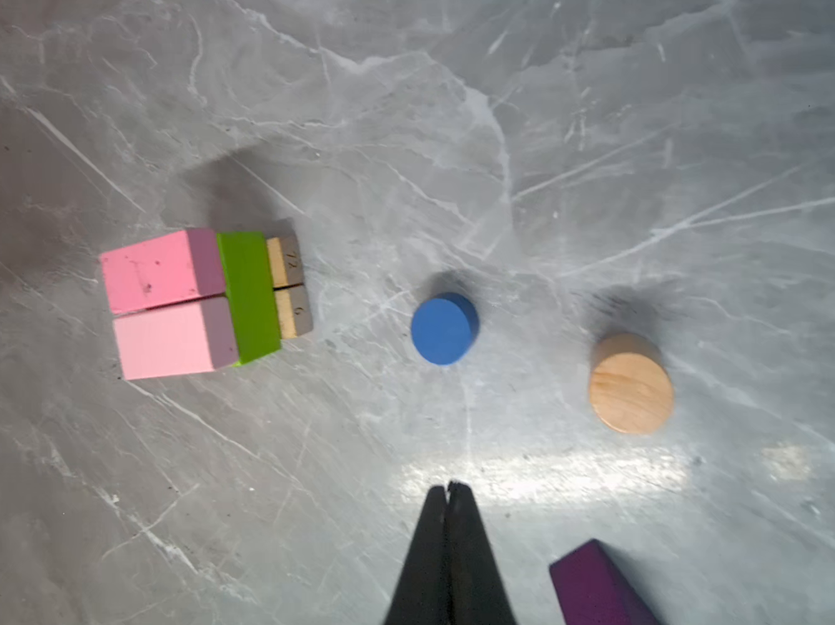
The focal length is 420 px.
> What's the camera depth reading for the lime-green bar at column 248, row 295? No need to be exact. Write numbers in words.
Twenty-one centimetres
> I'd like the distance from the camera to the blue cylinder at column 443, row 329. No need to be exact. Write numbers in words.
Nineteen centimetres
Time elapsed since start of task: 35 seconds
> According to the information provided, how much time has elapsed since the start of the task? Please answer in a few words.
35 seconds
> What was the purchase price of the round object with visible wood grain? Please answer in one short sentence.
The price of that object cannot be determined from the photo.
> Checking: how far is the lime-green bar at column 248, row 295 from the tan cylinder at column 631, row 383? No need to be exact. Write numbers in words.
Eighteen centimetres
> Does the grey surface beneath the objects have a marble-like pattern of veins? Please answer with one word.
Yes
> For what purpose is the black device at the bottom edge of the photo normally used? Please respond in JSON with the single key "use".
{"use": "gripping and picking up objects"}
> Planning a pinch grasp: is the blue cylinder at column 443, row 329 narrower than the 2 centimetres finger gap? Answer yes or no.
No
